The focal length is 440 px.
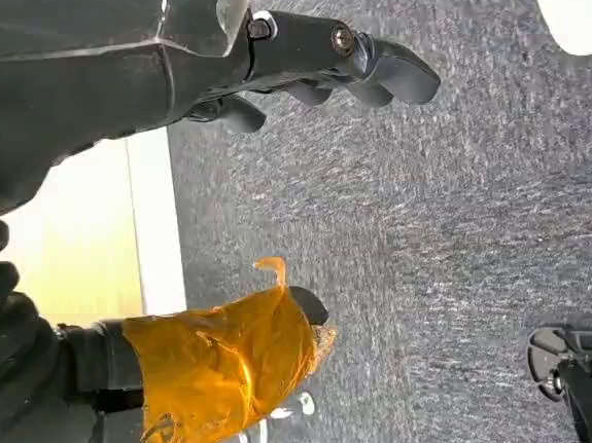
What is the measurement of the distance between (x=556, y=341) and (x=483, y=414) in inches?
6.00

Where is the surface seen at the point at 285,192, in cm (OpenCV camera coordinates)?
(-1.8, -5.4, 83.4)

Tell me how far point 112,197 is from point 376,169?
0.72m

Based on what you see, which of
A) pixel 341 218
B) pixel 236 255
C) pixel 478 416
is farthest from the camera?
pixel 236 255

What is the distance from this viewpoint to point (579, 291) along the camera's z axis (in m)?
0.46

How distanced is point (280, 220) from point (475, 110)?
0.42 metres

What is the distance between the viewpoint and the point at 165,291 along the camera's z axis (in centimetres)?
115.6

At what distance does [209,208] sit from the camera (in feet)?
3.44

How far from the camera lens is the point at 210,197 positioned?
1040 millimetres

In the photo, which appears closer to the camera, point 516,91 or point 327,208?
point 516,91

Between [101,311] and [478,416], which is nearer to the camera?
[478,416]

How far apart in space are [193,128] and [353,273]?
58.8 centimetres

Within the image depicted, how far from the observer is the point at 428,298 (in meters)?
0.61

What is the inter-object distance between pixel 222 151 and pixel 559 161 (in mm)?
696

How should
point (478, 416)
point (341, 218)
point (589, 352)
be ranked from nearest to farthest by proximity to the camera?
point (589, 352)
point (478, 416)
point (341, 218)

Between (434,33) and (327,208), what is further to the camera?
(327,208)

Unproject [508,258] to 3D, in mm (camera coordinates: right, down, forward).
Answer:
(257, 45, 520)

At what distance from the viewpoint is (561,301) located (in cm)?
47.6

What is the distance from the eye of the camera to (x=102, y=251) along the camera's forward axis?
3.554 ft

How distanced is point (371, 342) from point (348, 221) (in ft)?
0.65

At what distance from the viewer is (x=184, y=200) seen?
1136mm

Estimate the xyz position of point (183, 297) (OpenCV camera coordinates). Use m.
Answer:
(-0.292, 0.200, 1.176)

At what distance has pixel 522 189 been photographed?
502 mm
